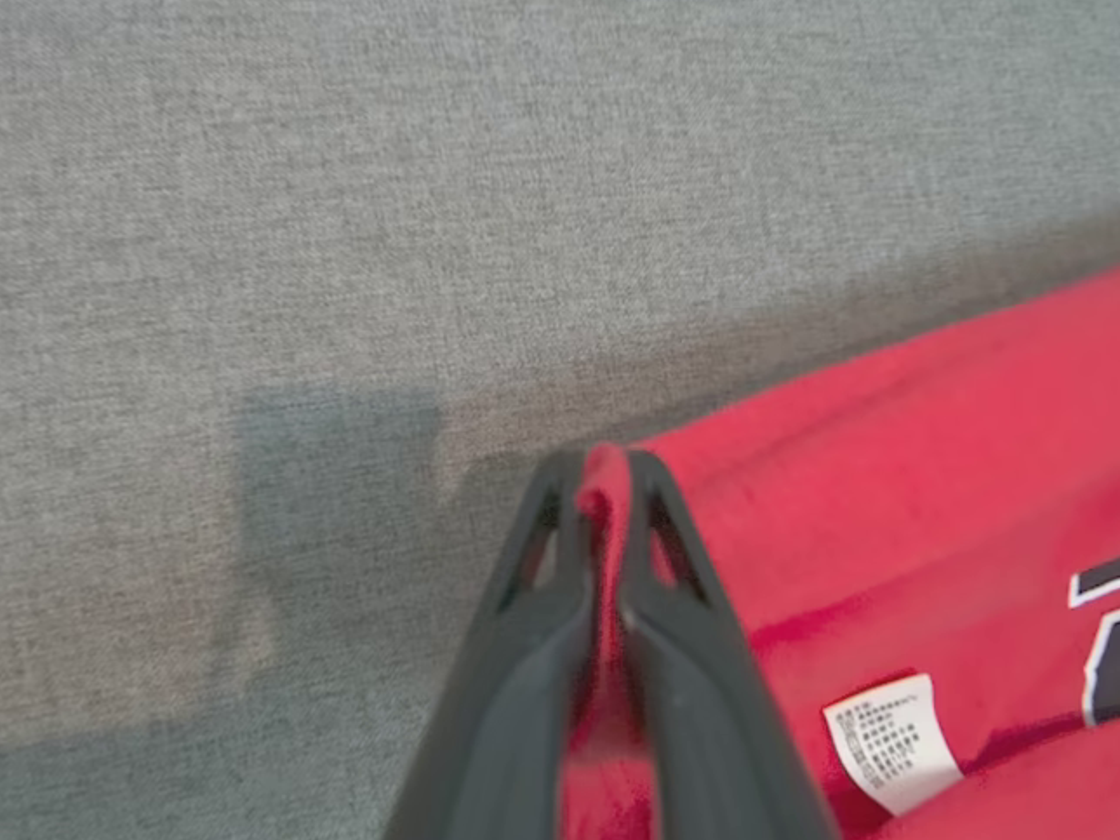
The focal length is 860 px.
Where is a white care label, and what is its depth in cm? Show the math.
Location: (884, 733)
Opposite edges: (874, 687), (914, 808)
Apparent span = sqrt((914 - 874)^2 + (808 - 687)^2) = 127 px
True span ≈ 2.9 cm
Depth = focal length * true span / apparent span = 860 * 2.9 / 127 = 19.6 cm
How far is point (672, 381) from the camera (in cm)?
18.6
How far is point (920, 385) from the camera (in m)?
0.15
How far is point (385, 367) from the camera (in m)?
0.17
